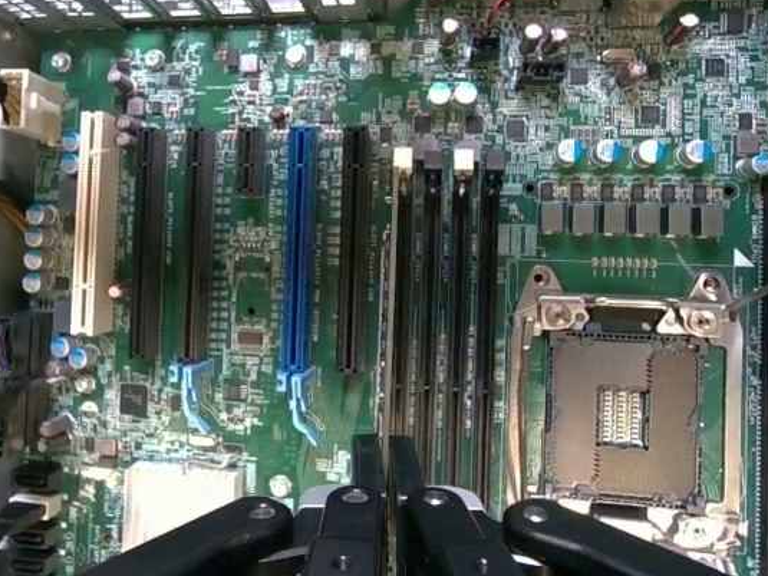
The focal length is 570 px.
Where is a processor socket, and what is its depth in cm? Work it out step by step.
Location: (626, 405)
Endpoints: (508, 412), (747, 417)
Span in the image = √((747 - 508)² + (417 - 412)²) = 239 px
True span ≈ 8.0 cm
Distance from the camera = focal length × true span / span in the image = 570 × 8.0 / 239 = 19.1 cm
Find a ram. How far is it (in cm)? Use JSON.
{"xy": [386, 333], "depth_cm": 20.4}
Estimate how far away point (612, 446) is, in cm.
19.6
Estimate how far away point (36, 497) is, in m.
0.223
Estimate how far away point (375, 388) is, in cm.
21.1
